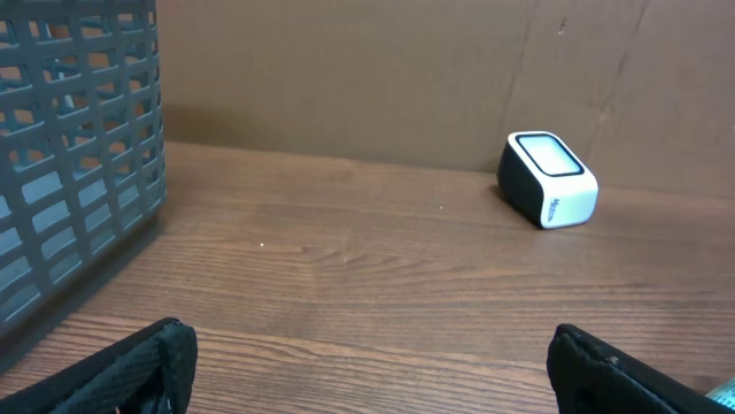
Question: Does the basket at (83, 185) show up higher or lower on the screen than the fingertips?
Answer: higher

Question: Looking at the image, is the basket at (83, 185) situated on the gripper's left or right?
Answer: left

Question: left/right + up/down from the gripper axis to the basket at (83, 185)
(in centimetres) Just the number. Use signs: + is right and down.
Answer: -20.8, 3.2

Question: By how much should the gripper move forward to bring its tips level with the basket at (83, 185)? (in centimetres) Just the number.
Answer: 17.8

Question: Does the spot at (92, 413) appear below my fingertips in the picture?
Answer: yes

